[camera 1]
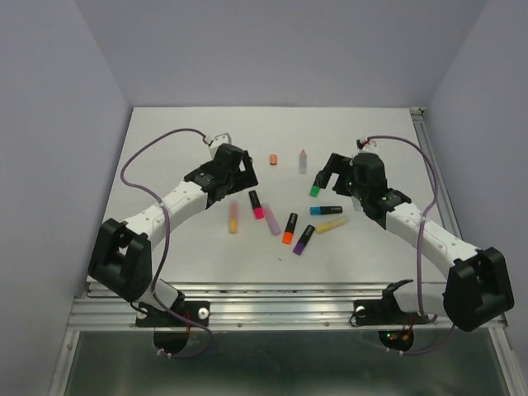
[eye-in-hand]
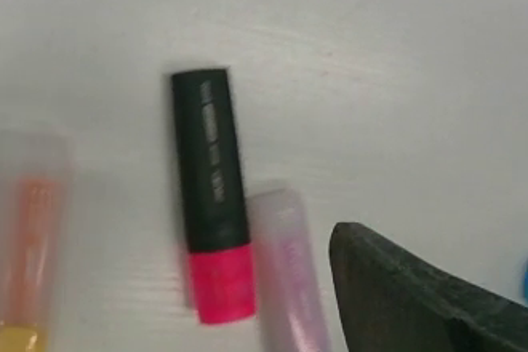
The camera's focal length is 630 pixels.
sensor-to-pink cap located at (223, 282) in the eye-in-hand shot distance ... 257 millimetres
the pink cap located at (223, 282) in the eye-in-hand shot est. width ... 28 millimetres
